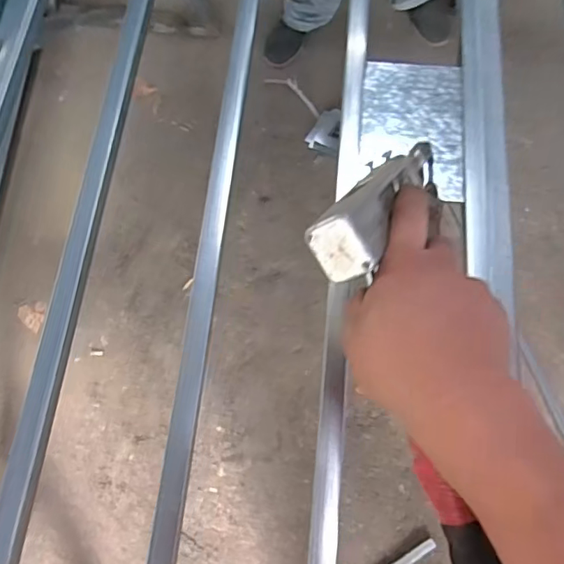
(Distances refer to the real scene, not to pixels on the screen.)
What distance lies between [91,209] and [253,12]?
0.910 ft

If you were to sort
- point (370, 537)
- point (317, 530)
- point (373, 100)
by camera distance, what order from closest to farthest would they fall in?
1. point (317, 530)
2. point (373, 100)
3. point (370, 537)

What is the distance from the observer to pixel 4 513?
0.402 metres

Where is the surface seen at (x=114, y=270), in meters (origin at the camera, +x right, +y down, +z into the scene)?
(-0.454, -0.031, 1.422)

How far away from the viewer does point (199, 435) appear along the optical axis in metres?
1.248

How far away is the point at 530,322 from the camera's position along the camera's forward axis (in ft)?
4.421

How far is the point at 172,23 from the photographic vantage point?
1628 mm

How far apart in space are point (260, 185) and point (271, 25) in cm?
50.1

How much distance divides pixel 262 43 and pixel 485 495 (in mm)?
1577

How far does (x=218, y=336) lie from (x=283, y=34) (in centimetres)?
93.8

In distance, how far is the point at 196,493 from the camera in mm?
1180

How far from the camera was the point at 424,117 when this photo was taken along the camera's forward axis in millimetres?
527

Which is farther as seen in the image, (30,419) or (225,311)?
(225,311)

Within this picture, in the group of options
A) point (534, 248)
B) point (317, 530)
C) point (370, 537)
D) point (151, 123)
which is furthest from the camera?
point (151, 123)

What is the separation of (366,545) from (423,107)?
0.977 m

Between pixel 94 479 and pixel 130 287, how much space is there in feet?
1.560

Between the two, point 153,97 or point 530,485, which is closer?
point 530,485

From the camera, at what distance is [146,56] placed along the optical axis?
1.624m

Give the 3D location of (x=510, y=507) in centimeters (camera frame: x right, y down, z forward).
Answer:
(10.4, 10.3, 24.0)

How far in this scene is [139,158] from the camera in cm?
149.5

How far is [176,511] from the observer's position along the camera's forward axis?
0.400 m

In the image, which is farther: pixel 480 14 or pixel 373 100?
pixel 480 14

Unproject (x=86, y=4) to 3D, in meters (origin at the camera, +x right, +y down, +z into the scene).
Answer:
(-0.623, -0.882, 1.674)
